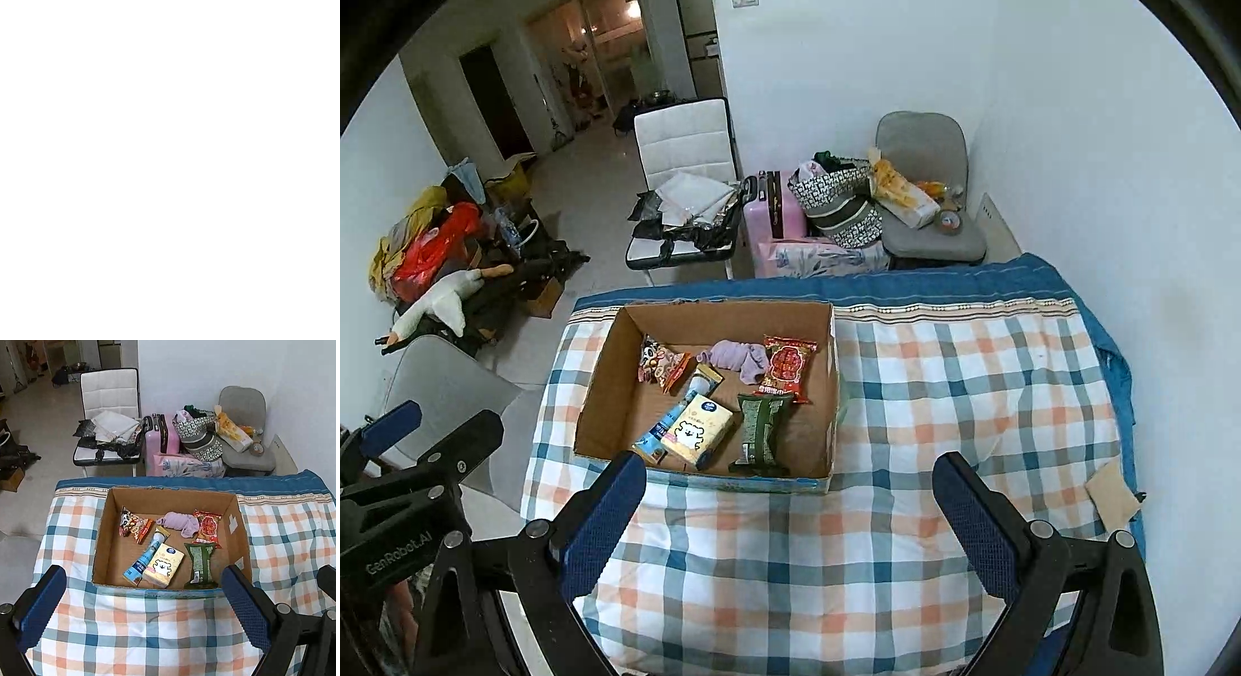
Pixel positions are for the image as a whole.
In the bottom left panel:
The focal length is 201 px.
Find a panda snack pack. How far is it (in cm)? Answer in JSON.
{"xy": [133, 524], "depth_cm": 49.6}
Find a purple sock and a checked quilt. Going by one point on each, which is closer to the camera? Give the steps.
Purple sock: pixel (178, 522), depth ≈ 51.7 cm
Checked quilt: pixel (141, 646), depth ≈ 36.8 cm
Depths: 36.8 < 51.7
Closer to the camera: checked quilt
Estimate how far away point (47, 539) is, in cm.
52.9
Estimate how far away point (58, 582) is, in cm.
9.9
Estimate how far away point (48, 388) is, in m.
2.98
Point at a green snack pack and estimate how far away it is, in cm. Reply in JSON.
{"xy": [200, 564], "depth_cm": 42.9}
